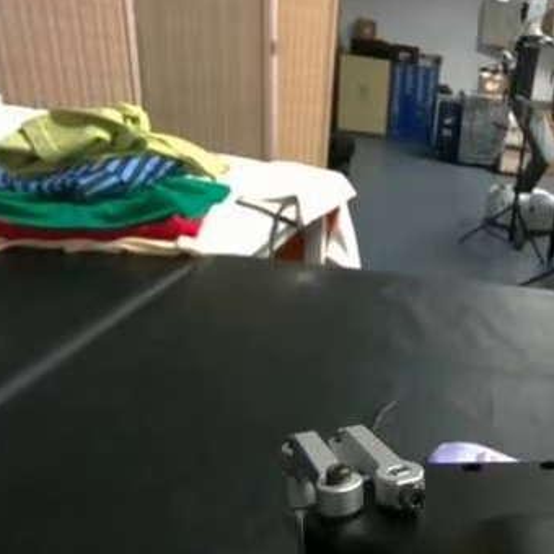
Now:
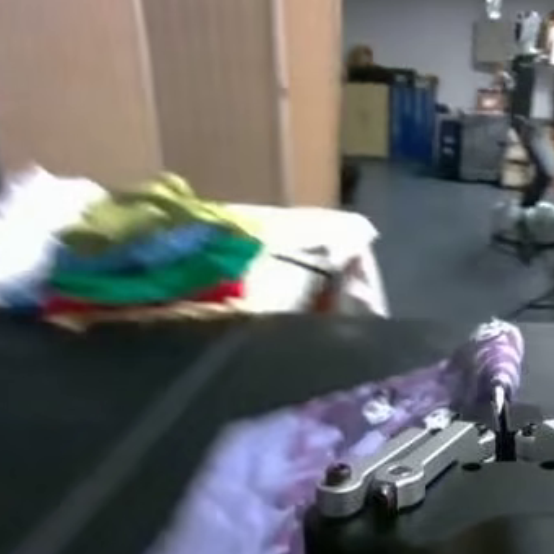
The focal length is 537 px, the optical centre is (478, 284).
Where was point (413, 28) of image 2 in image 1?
[418, 4]
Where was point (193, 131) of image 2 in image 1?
[182, 85]
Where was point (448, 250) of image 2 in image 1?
[439, 230]
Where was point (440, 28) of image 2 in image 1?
[446, 6]
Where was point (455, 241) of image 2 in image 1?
[446, 222]
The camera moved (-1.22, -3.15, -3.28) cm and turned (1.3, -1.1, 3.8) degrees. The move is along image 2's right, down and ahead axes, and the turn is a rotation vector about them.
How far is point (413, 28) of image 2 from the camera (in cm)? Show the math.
Same point in image 1: (418, 4)
Lens distortion: small
Without the rotation = (418, 4) rotated by (-1.3, 1.1, -3.8) degrees = (411, 24)
Parallax in y = 24 − 28 = -4 px, too small to triangulate
Depth ≈ 609.9 cm
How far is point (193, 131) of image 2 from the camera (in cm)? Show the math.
Same point in image 1: (182, 85)
Lens distortion: small
Without the rotation = (182, 85) rotated by (-1.3, 1.1, -3.8) degrees = (186, 120)
Parallax in y = 120 − 131 = -11 px
Pixels from centre = 120 − 284 = -164 px
Depth = (focal length × move down − pixels from centre × move ahead) / parallax = (537 × (-3.15) − (-164) × (-3.28)) / (-11) = (-1691.55 − 537.92) / (-11) = -2229.47 / (-11) = 202.7 cm
